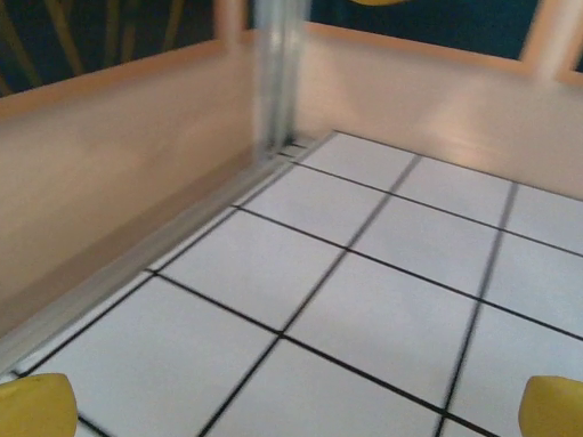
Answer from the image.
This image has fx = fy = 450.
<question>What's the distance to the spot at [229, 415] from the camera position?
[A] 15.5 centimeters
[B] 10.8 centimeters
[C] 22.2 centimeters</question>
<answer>C</answer>
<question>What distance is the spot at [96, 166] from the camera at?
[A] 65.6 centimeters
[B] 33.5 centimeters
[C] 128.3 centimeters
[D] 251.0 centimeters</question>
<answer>B</answer>
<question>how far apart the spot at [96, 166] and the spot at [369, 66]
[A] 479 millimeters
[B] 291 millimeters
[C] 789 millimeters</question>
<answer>B</answer>
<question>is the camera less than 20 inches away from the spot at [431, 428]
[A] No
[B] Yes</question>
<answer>B</answer>
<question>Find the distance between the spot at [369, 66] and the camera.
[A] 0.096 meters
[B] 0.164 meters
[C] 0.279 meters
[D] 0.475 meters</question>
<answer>D</answer>
